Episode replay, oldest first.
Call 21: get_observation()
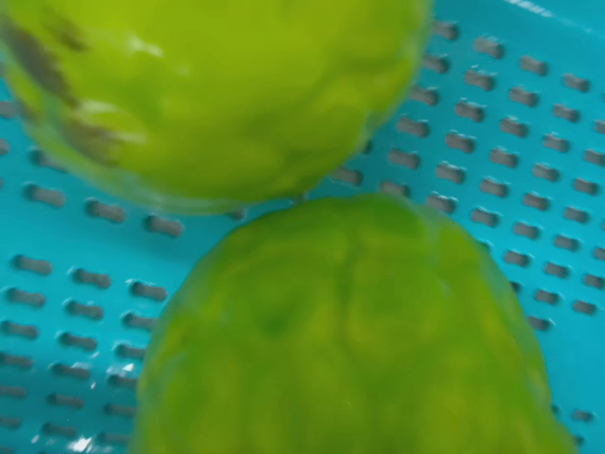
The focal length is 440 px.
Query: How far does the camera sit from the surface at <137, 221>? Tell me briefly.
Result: Around 12.4 cm.
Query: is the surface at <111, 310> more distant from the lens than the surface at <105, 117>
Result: yes
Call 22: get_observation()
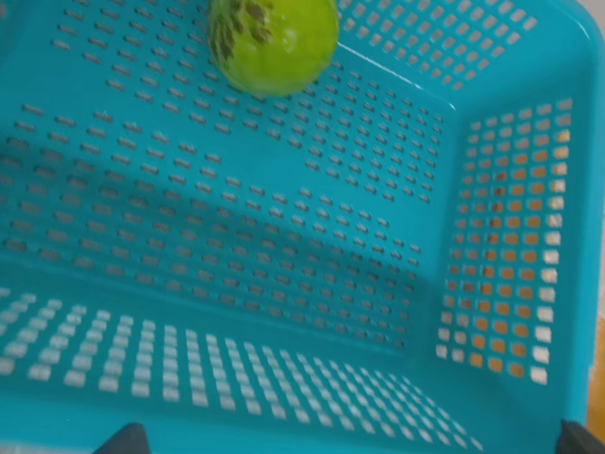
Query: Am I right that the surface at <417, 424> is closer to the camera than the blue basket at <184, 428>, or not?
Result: no
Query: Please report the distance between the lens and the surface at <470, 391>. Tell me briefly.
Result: That's 25.8 cm.
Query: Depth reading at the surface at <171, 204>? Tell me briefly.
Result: I'd estimate 25.1 cm.
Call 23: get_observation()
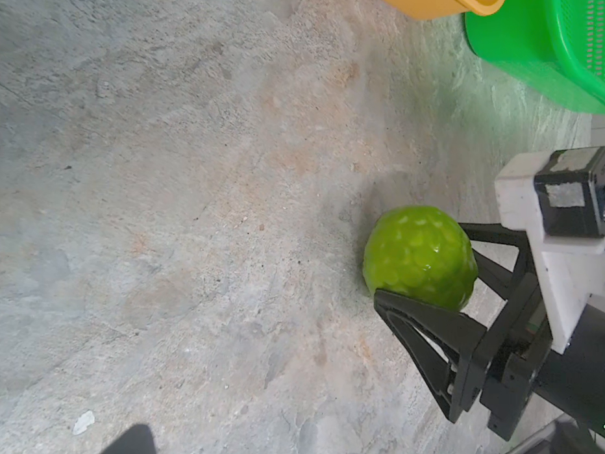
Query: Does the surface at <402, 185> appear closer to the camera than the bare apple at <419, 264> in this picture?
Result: no
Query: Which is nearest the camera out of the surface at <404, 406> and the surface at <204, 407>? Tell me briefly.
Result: Pretty sure it's the surface at <204, 407>.
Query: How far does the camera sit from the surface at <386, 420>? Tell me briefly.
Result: It's roughly 33.3 cm from the lens.
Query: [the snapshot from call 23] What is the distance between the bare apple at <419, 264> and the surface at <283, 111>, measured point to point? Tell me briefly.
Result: I get 11.8 cm.
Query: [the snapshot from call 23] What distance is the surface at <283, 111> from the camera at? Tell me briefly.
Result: The depth is 25.2 cm.
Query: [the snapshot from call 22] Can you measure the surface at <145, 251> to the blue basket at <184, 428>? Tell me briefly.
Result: I'd say 11.5 cm.
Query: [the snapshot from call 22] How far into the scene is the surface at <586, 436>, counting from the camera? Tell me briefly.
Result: That's 8.3 cm.
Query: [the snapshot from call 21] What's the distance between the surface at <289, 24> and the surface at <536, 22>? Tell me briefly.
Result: They're about 9.4 cm apart.
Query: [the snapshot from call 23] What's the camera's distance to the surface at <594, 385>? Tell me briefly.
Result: Its depth is about 20.9 cm.
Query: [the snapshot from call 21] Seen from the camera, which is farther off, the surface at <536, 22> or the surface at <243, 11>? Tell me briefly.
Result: The surface at <536, 22> is further away.
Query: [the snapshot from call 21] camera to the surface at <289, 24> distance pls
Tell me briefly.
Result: Roughly 5.2 cm.
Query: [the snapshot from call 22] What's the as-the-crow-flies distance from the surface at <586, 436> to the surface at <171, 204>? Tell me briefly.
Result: Looks like 21.6 cm.
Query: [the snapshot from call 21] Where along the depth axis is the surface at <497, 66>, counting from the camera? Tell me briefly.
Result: It's about 11.4 cm away.
